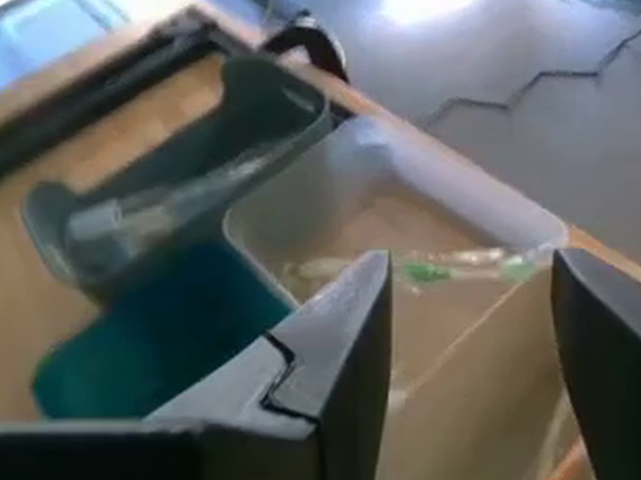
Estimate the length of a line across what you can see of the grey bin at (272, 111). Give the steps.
True size ≈ 21.1 cm
Edges: (46, 266), (316, 88)
Size in the image = √((316 − 46)² + (266 − 88)²) = 323 px
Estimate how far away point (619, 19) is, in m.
2.07
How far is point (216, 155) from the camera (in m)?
0.55
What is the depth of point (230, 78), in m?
0.54
